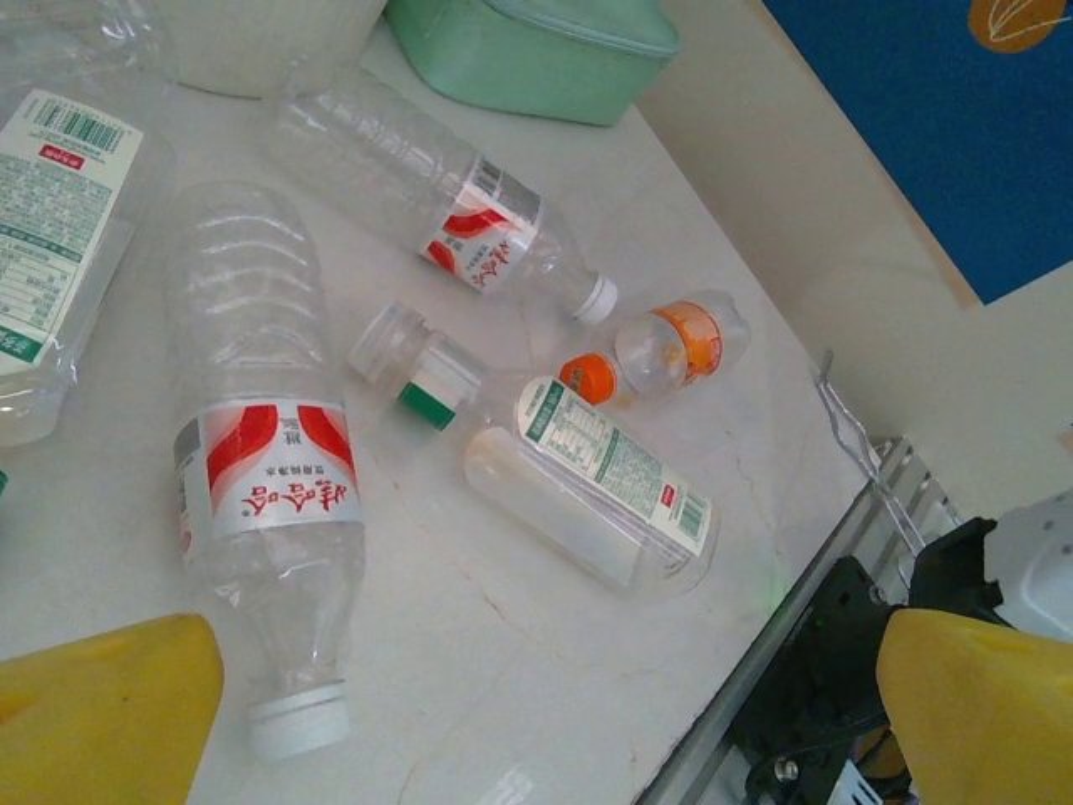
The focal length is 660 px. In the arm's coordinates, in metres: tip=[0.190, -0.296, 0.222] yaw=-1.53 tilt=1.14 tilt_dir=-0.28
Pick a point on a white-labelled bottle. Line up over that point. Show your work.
White-labelled bottle: pixel (270, 507)
Where the gripper would land: (259, 751)
Gap right in the image ≈ -0.018 m
Gap up in the image ≈ 0.071 m
Image right, in the arm's axes = (cos(yaw), sin(yaw)) = (cos(-1.53), sin(-1.53)) = (0.041, -0.999)
Image up, in the arm's axes = (-sin(yaw), cos(yaw)) = (0.999, 0.041)
Move = gap right * image right + gap up * image up = -0.018 * (0.041, -0.999) + 0.071 * (0.999, 0.041) = (0.070, 0.021) m
New position = tip + move = (0.190, -0.296) + (0.070, 0.021) = (0.260, -0.275) m
Distance to move = sqrt(0.070^2 + 0.021^2) = 0.073 m
Lined up before moving (within 0.02 m)? 0.073 >= 0.02, so no
